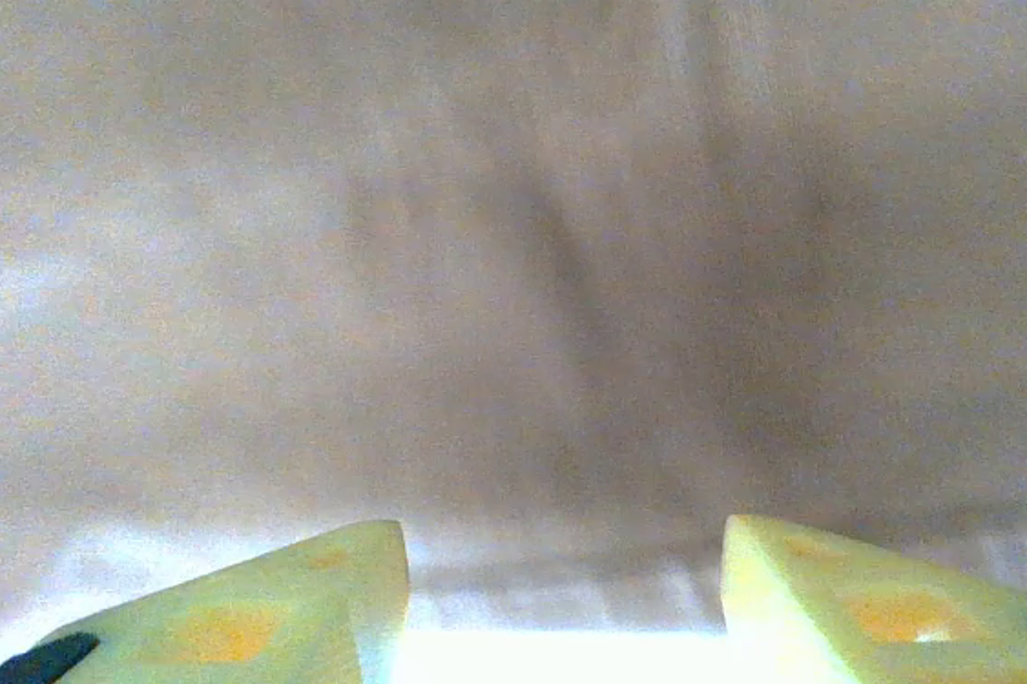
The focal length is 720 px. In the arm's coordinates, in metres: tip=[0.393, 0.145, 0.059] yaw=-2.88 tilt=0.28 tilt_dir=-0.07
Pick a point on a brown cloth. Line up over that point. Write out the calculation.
Brown cloth: pixel (551, 208)
Where the gripper would land: (624, 390)
Offset right in the image ≈ -0.013 m
Offset up in the image ≈ 0.035 m
Image right, in the arm's axes = (cos(yaw), sin(yaw)) = (cos(-2.88), sin(-2.88)) = (-0.966, -0.259)
Image up, in the arm's axes = (-sin(yaw), cos(yaw)) = (0.259, -0.966)
Move = offset right × image right + offset up × image up = -0.013 × (-0.966, -0.259) + 0.035 × (0.259, -0.966) = (0.022, -0.030) m
Goal = tip + move = (0.393, 0.145) + (0.022, -0.030) = (0.415, 0.115) m
Length of the move = √(0.022² + (-0.030)²) = 0.037 m
Lined up before moving (within 0.02 m)? 0.037 ≥ 0.02, so no
